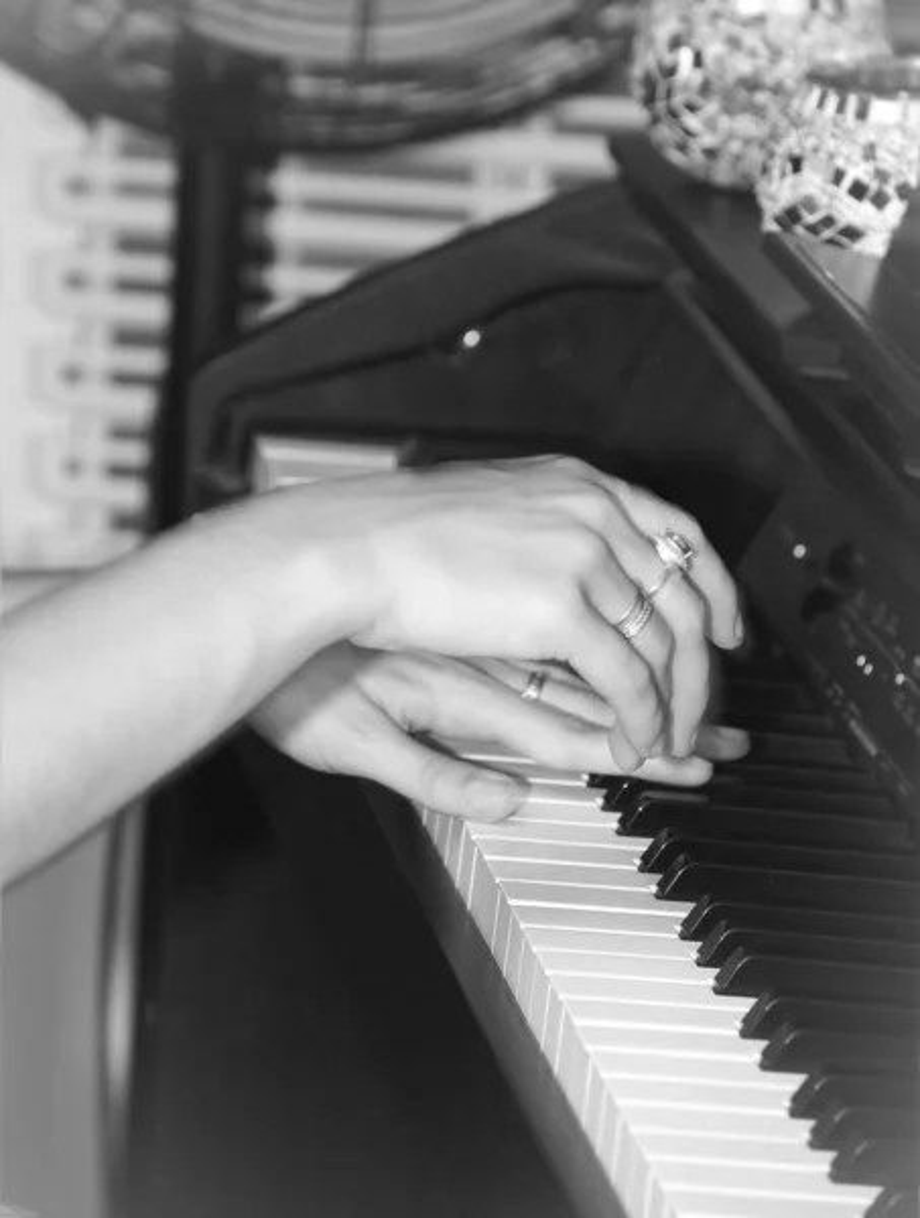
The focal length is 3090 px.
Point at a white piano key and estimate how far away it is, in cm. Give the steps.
Position in the image: (754, 1182)
Opposite edges: (654, 1170), (876, 1194)
Apparent size = √((876 − 654)² + (1194 − 1170)²) = 223 px
Real size ≈ 5.2 cm
Distance from the camera = focal length × real size / apparent size = 3090 × 5.2 / 223 = 72.1 cm
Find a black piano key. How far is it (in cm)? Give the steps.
Position in the image: (758, 786)
Opposite edges: (587, 782), (892, 802)
Apparent size = √((892 − 587)² + (802 − 782)²) = 306 px
Real size ≈ 8.9 cm
Distance from the camera = focal length × real size / apparent size = 3090 × 8.9 / 306 = 89.9 cm
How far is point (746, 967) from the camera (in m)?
0.806
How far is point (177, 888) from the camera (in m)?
1.201
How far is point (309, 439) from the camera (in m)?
1.205
